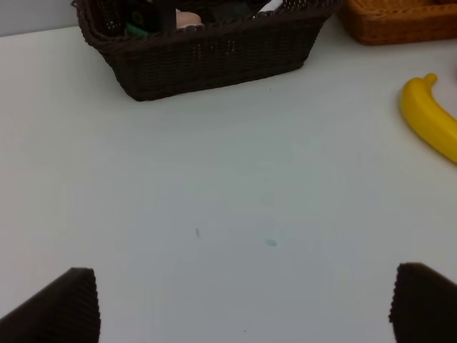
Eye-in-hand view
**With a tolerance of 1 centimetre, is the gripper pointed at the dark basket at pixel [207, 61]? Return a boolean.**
False

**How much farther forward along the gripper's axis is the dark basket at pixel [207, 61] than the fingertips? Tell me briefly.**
37.6 centimetres.

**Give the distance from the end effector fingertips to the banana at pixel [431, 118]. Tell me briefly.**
Around 37.4 centimetres to the banana at pixel [431, 118].

